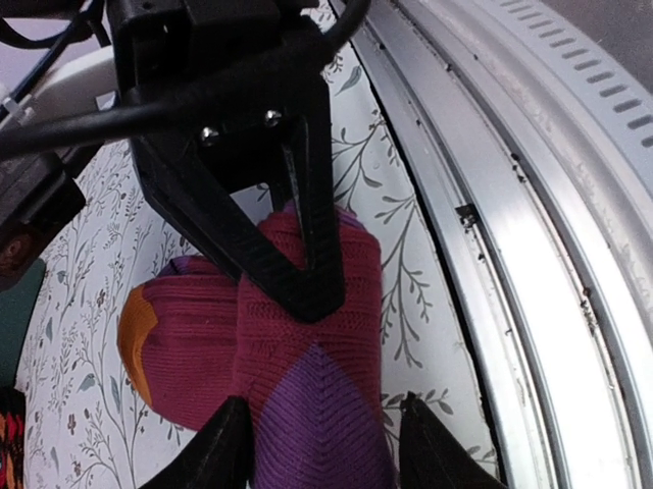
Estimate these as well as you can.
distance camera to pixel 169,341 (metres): 0.144
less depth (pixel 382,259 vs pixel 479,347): pixel 479,347
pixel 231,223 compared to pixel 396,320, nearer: pixel 231,223
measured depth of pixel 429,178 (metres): 0.144
